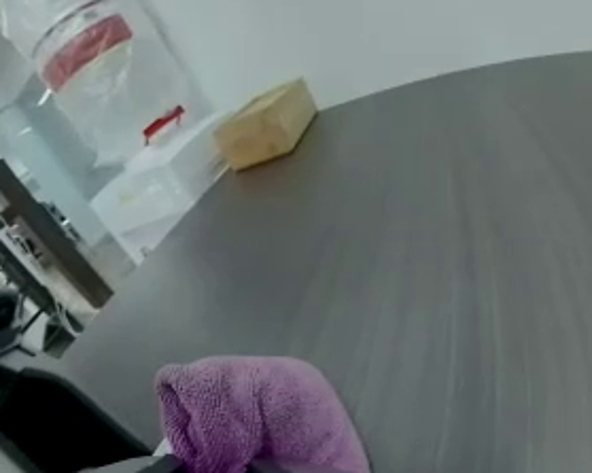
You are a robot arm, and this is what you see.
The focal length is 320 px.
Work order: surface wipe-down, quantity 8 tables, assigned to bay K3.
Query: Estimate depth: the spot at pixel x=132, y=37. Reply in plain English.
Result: About 524 mm.
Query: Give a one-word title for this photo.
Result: Tabletop
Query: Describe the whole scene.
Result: A purple cloth is at the bottom of the view, in front of a mostly bare grey tabletop. A tan block sits near the far edge of the table, close to a white box with a red part and something wrapped in clear plastic. A pale wall is behind the table, and a cluttered room shows at the left.
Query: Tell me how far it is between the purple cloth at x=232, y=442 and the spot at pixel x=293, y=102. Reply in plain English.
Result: About 579 mm apart.
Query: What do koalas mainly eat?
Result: Koalas mainly eat eucalyptus leaves.
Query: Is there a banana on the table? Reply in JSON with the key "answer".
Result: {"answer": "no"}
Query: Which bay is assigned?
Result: The work order is assigned to bay K3.
